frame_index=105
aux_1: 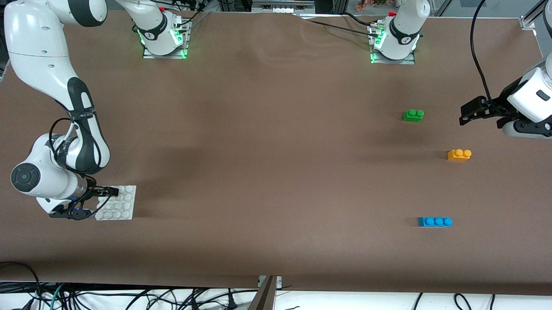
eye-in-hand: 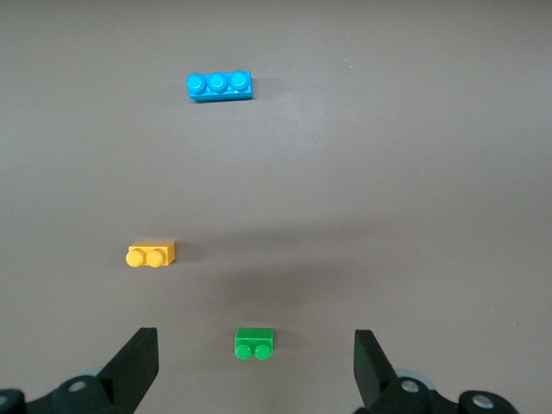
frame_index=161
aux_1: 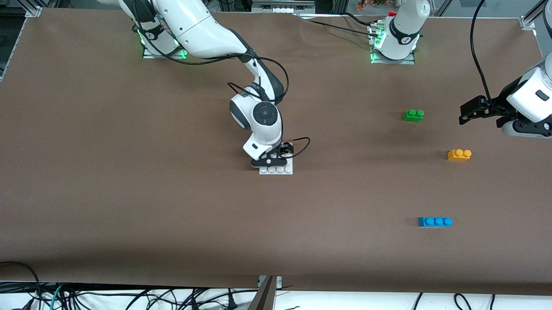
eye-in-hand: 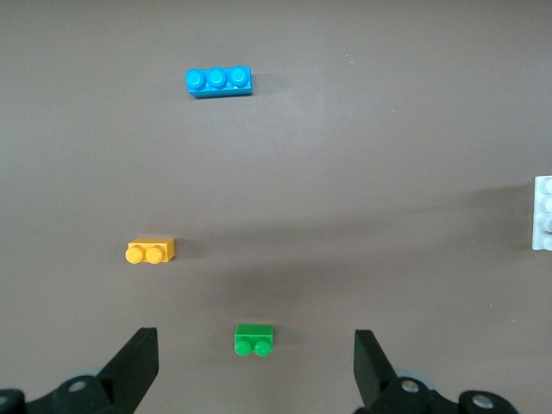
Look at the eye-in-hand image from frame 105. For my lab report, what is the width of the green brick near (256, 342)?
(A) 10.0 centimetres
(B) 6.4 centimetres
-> (B) 6.4 centimetres
